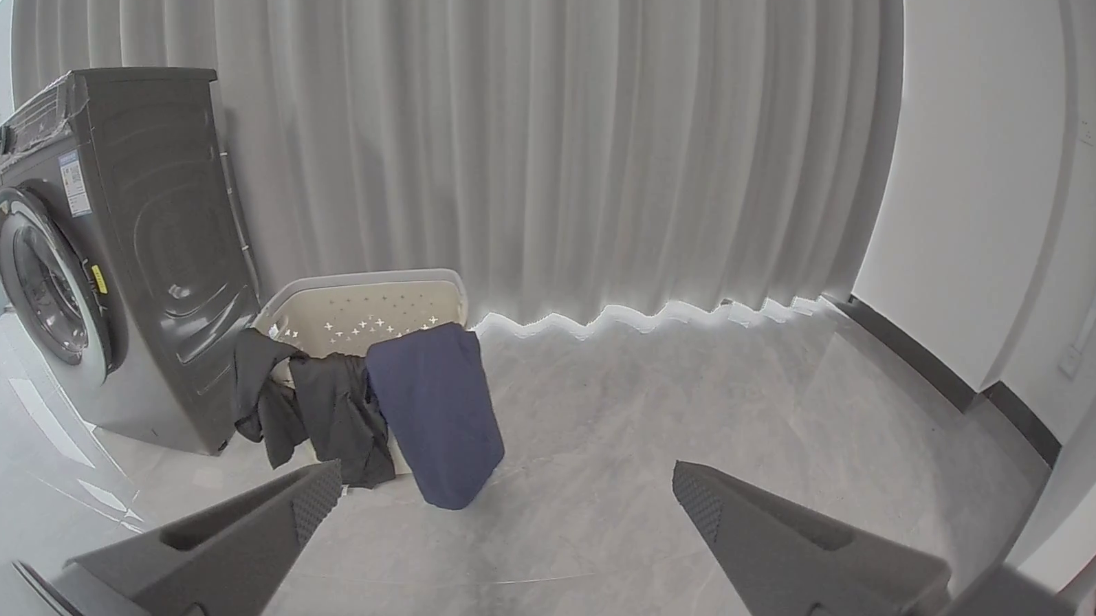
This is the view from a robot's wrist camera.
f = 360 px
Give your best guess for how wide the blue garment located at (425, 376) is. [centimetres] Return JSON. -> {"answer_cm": 16.0}
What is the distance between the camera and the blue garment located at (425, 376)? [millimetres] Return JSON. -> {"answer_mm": 520}
